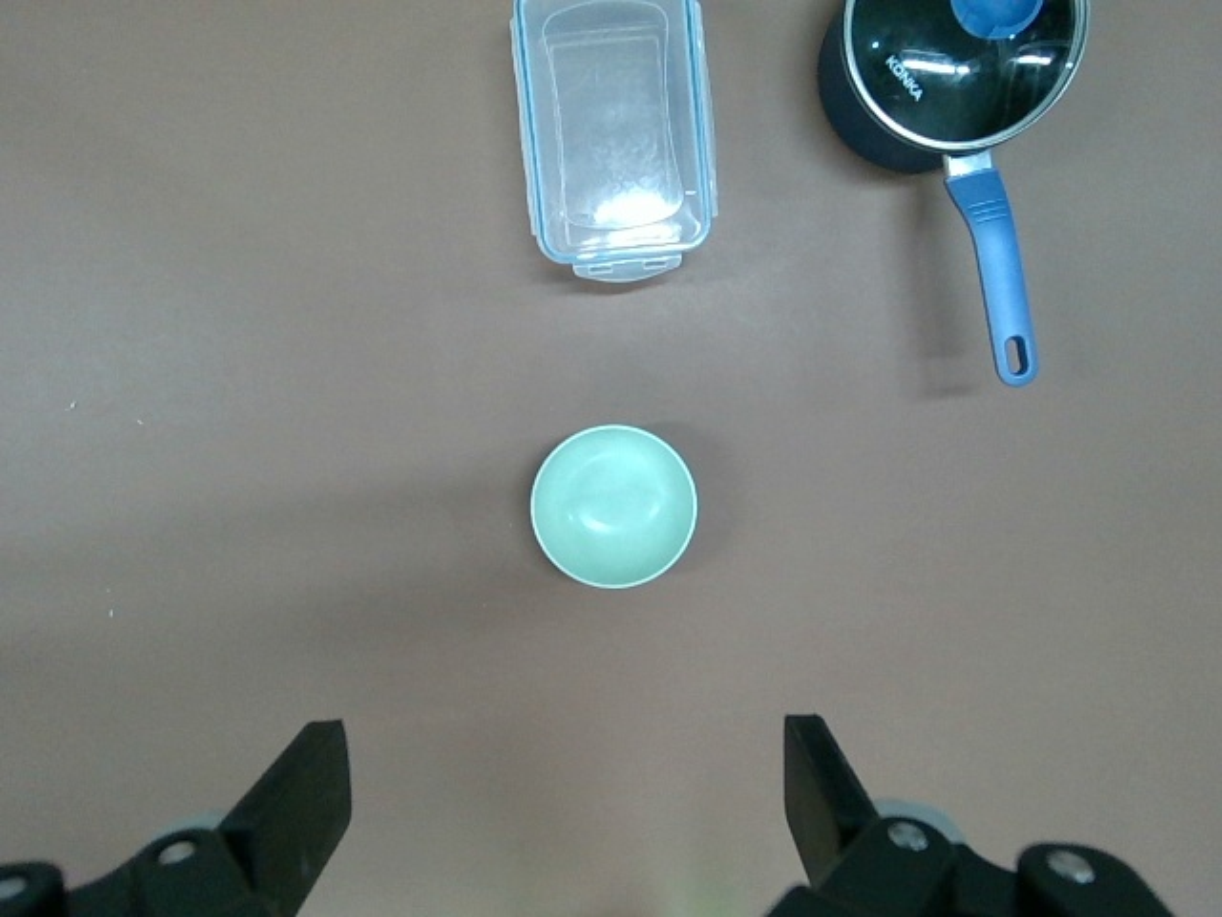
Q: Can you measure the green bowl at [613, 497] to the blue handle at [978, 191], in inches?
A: 14.4
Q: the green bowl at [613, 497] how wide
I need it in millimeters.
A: 138
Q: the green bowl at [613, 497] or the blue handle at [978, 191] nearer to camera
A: blue handle
